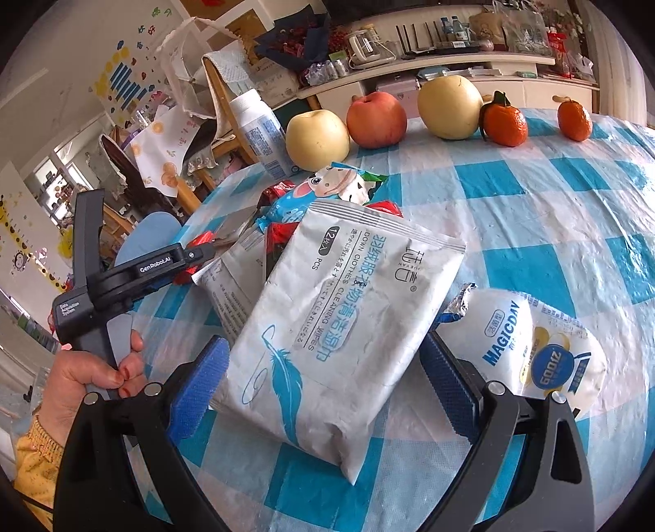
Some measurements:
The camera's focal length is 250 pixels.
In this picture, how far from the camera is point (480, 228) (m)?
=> 0.152 m
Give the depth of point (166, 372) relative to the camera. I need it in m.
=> 0.184 m
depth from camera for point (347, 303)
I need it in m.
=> 0.118 m
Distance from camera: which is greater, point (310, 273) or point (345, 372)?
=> Point (310, 273)
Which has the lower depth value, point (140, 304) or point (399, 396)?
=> Point (399, 396)
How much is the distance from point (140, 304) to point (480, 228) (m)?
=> 0.406 m
